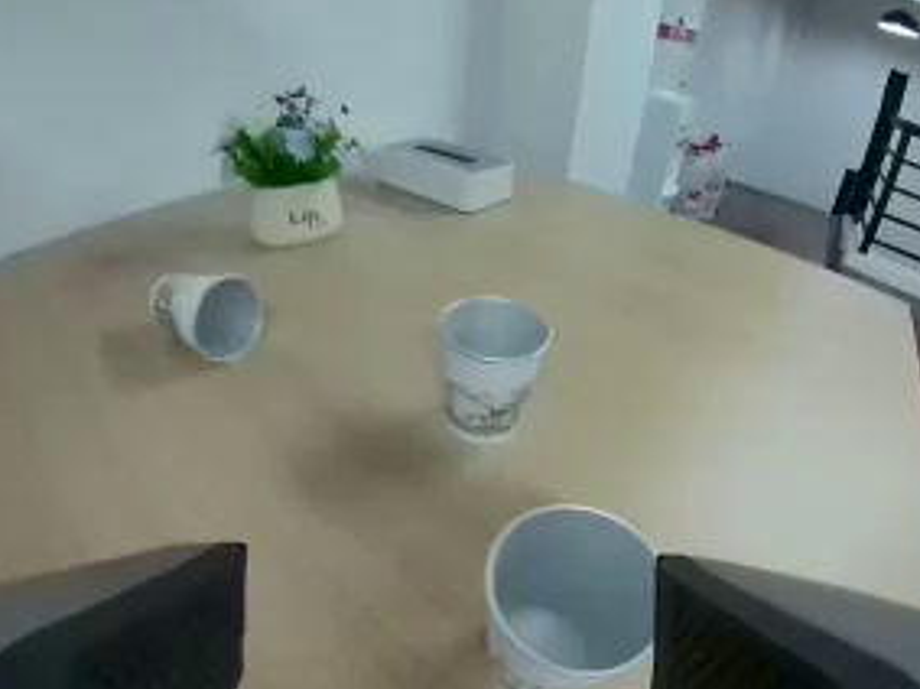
How far should the jaws open to grab the cup located at (492, 339)? (Unit: millimetres) Digits only.
Answer:
58
The cup located at (492, 339), length end to end? (Unit: millimetres) Digits only.
Answer:
99
